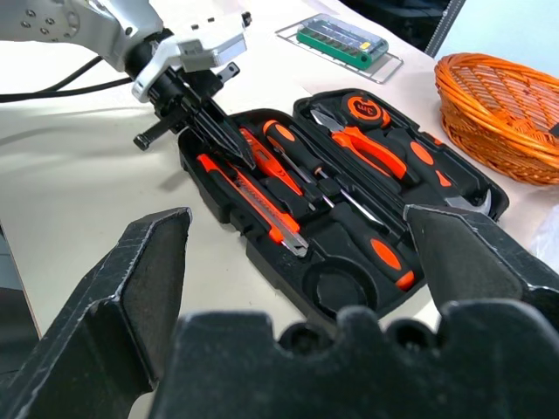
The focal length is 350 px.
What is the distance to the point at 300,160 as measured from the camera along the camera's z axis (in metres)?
0.347

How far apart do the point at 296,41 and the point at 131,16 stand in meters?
0.394

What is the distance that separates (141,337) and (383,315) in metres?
0.216

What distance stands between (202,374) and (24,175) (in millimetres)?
327

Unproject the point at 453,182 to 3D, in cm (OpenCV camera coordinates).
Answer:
(18.7, -2.7, 36.5)

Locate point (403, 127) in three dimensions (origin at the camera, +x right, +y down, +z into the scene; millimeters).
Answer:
(153, -96, 417)

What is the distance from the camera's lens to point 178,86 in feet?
0.911

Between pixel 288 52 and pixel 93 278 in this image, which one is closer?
pixel 93 278

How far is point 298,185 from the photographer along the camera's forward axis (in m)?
0.325

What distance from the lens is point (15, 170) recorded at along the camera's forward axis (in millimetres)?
294

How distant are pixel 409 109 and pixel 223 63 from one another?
35.1 centimetres

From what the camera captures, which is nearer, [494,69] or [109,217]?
[109,217]

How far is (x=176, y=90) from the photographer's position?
27.8cm

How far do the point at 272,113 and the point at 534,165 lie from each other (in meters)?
0.293

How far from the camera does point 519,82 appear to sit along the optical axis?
1.692 feet

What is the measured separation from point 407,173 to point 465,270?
30.2cm

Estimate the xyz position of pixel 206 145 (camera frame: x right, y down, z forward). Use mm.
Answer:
(-65, -58, 323)

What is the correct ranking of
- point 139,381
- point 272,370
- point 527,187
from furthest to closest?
point 527,187 → point 139,381 → point 272,370

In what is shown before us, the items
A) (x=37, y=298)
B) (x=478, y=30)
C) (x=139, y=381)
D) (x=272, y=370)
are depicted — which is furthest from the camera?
(x=478, y=30)

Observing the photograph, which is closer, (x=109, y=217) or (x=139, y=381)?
(x=139, y=381)

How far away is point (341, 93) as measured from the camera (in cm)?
44.0

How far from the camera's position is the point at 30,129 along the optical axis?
1.075 ft

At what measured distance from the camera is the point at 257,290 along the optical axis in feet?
0.872
